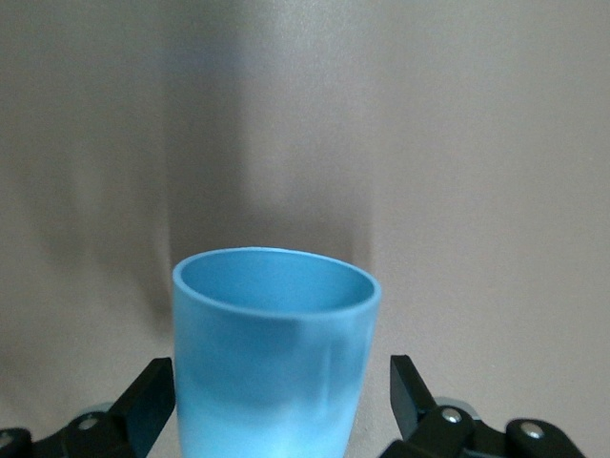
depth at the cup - 4 in
